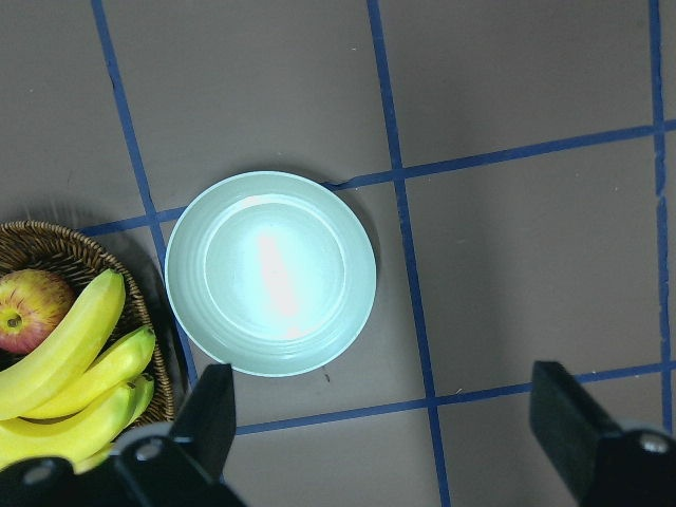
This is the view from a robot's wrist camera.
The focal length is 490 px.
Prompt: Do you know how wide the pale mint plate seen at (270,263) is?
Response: Something like 19.5 centimeters.

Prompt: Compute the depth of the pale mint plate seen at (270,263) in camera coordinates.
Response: That's 47.3 centimeters.

